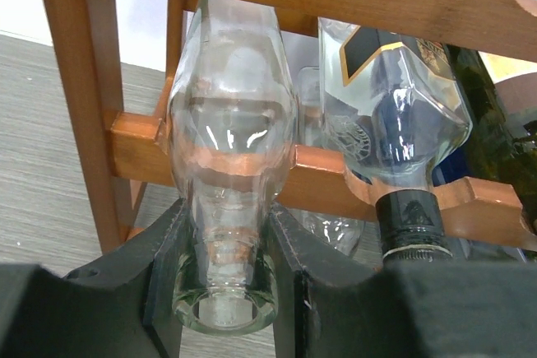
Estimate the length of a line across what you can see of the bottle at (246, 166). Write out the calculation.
Actual size ≈ 4.5 cm
Opposite edges: (171, 161), (288, 170)
Size in pixels = sqrt((288 - 171)^2 + (170 - 161)^2) = 117 px
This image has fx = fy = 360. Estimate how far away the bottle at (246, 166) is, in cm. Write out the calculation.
Distance = focal length * actual size / size in pixels = 360 * 4.5 / 117 = 13.8 cm
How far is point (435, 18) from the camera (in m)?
0.12
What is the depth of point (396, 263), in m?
0.04
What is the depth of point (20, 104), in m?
0.38
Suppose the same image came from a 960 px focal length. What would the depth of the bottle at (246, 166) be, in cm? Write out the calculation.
Distance = focal length * actual size / size in pixels = 960 * 4.5 / 117 = 36.9 cm
